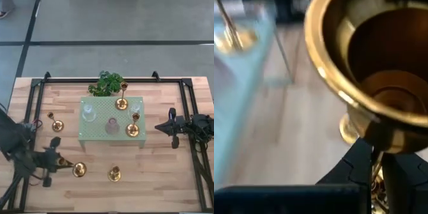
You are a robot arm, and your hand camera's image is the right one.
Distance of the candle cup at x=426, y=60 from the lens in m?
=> Depth: 0.075 metres.
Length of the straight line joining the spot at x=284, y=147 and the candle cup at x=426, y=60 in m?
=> About 0.334 metres.
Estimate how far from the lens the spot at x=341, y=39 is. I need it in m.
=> About 0.069 metres.
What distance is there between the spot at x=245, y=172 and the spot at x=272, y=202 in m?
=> 0.346 metres
